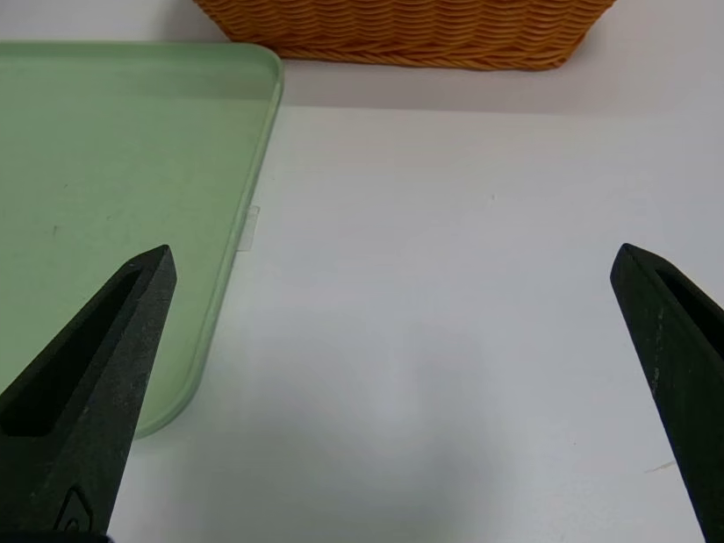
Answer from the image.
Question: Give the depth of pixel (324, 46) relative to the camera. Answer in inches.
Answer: 14.6 in from the camera.

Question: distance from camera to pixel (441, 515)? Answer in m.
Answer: About 0.214 m from the camera.

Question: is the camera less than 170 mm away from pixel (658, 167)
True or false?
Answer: false

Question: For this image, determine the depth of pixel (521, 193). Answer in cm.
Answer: Its depth is about 31.0 cm.

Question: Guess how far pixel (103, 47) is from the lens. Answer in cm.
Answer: I'd estimate 38.8 cm.

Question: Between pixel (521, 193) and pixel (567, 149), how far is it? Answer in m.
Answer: Close to 0.045 m.

